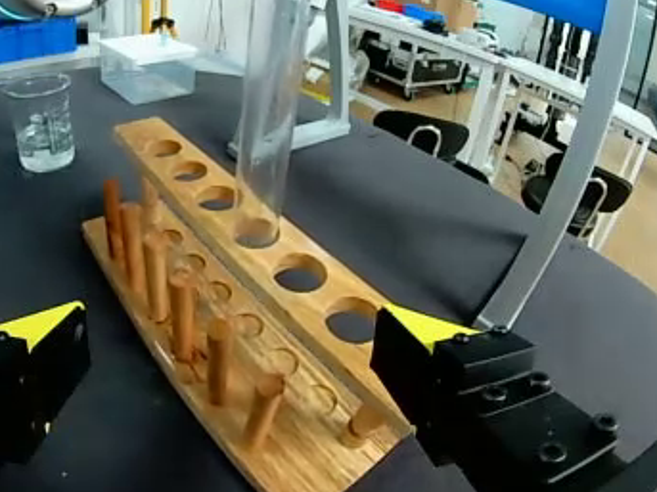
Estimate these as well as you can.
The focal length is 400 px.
1. Give the depth of the white tip box near (146, 66) relative to the camera. (in mm) Tell me briefly.
Looks like 433 mm.
2. Measured from the camera, is the surface at (301, 425) farther than the surface at (562, 66)?
No.
3. does the wooden rack near (274, 456) exceed 94 mm in distance from the camera
Yes.
